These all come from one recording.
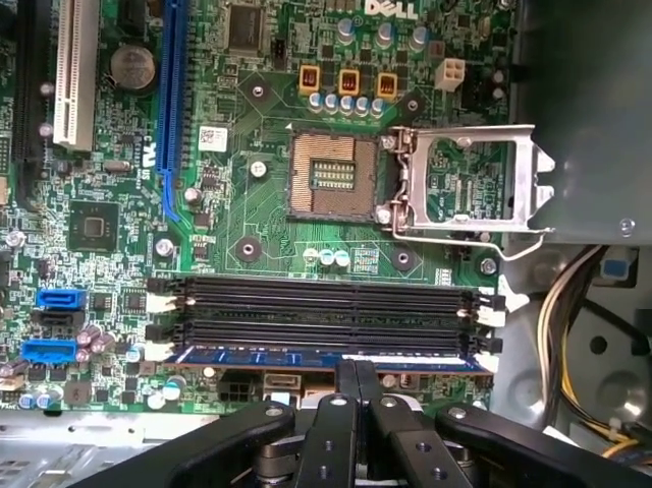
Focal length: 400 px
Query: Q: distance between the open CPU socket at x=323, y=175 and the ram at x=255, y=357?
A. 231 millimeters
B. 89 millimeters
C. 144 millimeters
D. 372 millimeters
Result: B. 89 millimeters
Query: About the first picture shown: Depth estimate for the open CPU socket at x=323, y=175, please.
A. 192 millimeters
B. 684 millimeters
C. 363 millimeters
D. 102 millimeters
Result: A. 192 millimeters
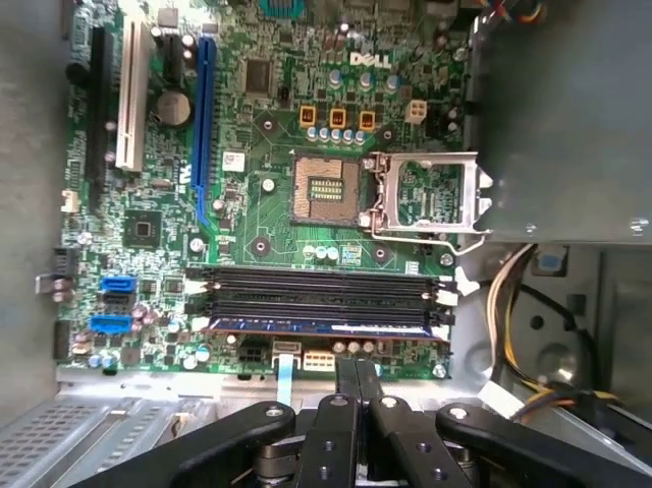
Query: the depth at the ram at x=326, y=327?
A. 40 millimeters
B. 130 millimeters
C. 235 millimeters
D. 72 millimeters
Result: C. 235 millimeters
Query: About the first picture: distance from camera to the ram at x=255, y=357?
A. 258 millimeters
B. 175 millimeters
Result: B. 175 millimeters
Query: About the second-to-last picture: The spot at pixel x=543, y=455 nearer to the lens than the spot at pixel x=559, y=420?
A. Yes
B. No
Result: A. Yes
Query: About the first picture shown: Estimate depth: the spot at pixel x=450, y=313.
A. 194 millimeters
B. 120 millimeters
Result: A. 194 millimeters
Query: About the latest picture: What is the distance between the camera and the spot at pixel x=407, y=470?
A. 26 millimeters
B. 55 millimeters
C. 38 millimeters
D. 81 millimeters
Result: D. 81 millimeters
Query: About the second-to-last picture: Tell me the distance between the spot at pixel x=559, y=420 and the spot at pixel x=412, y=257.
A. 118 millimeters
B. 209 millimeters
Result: A. 118 millimeters
